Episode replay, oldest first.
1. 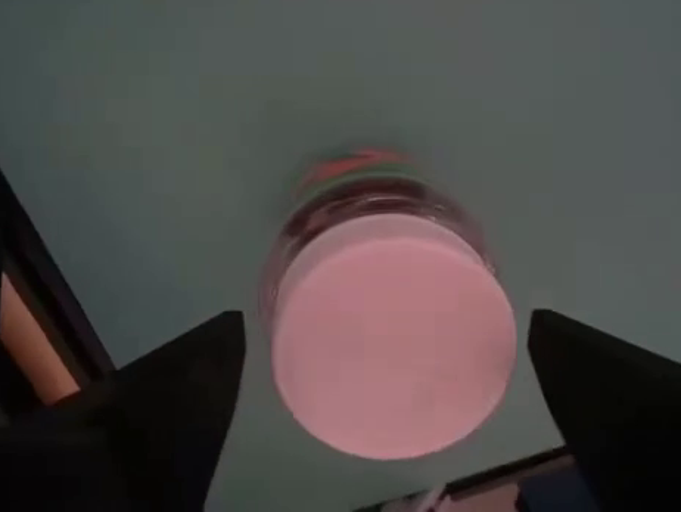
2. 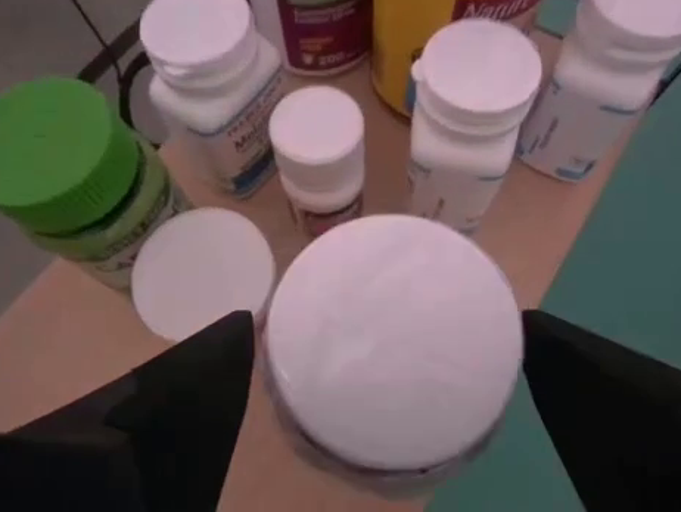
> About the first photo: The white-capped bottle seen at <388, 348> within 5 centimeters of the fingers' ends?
Yes.
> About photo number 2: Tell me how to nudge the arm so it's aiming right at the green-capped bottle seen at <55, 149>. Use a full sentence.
Centering the claw on the green-capped bottle seen at <55, 149> means moving it 9 centimeters left and 4 centimeters up.
